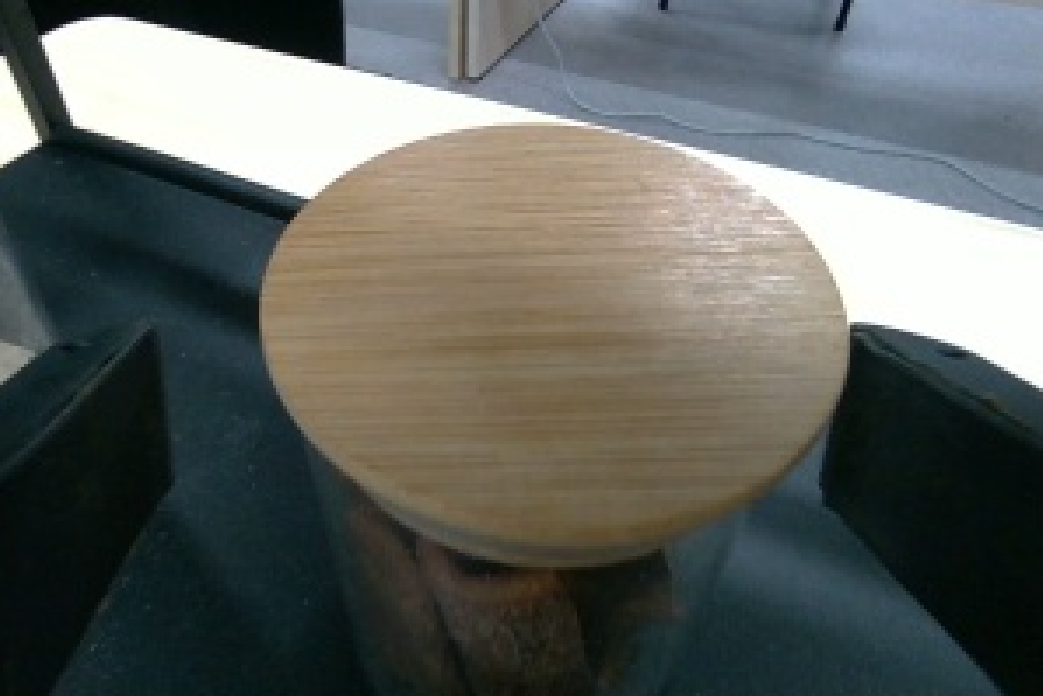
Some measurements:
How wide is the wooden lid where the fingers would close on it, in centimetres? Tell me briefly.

Around 6.3 cm, I'd say.

